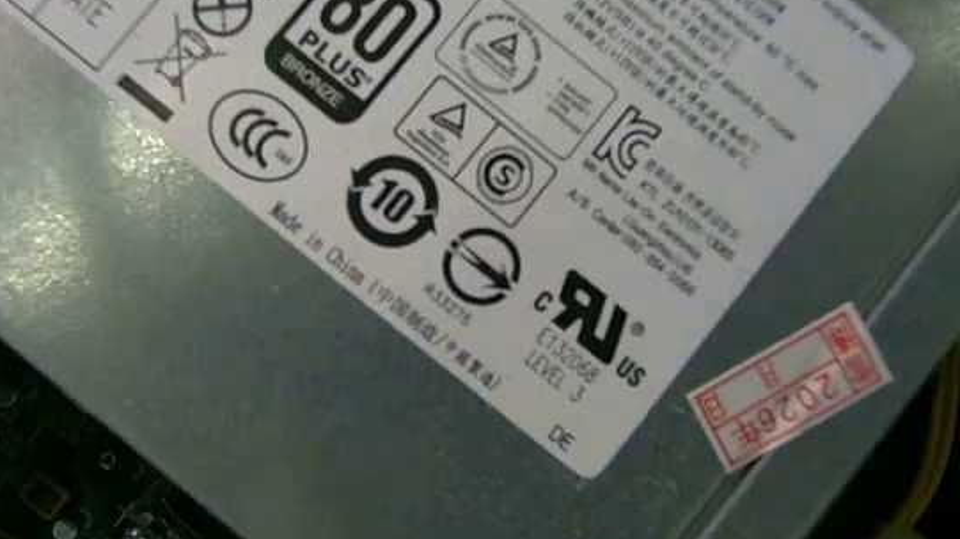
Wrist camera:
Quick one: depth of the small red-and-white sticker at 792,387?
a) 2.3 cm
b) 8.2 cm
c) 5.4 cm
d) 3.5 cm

c) 5.4 cm

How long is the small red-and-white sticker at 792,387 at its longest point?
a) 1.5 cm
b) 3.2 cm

a) 1.5 cm

